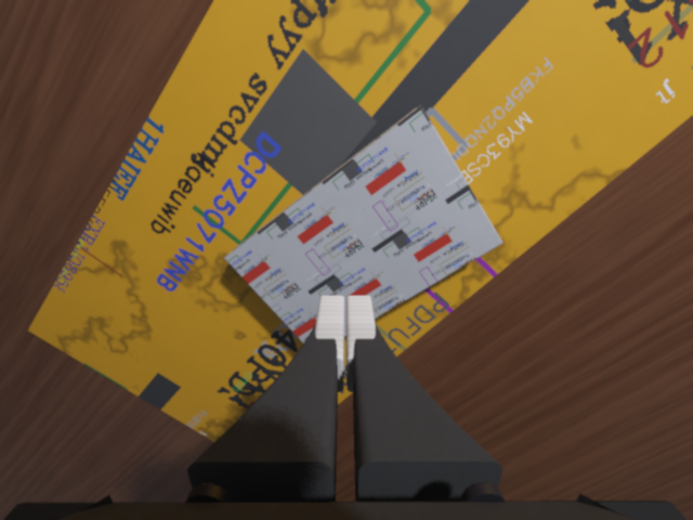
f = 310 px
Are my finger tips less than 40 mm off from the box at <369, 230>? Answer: no
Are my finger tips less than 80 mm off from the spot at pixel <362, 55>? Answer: no
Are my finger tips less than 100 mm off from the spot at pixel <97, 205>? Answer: no
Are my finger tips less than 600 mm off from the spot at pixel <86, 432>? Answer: yes
